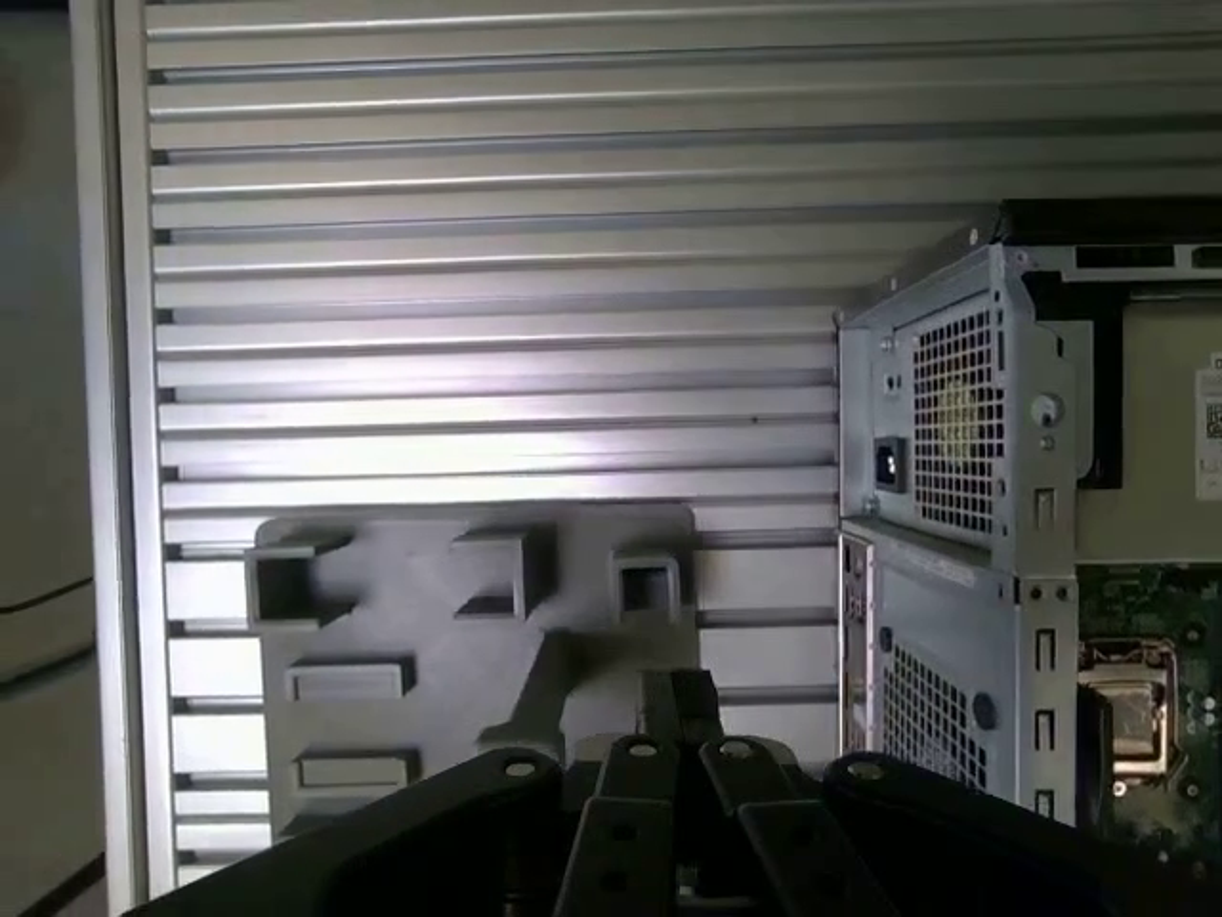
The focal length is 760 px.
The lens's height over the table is 37.3 centimetres.
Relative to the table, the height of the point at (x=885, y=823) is 27.4 centimetres.
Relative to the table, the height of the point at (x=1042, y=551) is 16.9 centimetres.
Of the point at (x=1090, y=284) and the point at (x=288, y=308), the point at (x=288, y=308) is lower.
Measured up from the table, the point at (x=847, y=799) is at 27.2 centimetres.
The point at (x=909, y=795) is 27.3 centimetres above the table.
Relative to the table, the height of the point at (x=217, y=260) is 0.0 centimetres.
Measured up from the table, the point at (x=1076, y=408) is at 16.8 centimetres.
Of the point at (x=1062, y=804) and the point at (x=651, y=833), the point at (x=651, y=833) is higher.
